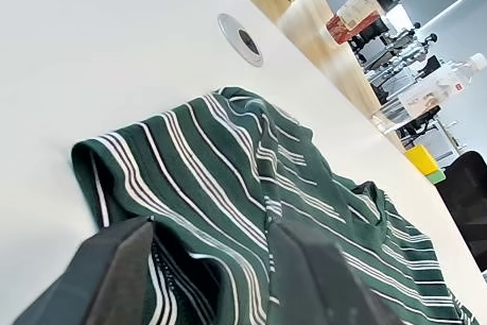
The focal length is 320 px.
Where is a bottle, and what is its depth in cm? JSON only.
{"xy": [453, 75], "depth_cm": 59.1}
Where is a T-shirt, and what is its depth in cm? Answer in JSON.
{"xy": [222, 166], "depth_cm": 18.0}
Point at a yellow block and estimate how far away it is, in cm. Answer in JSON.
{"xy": [418, 155], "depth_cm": 65.8}
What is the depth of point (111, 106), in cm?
15.1
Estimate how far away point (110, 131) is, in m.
0.14
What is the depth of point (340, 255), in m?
0.07
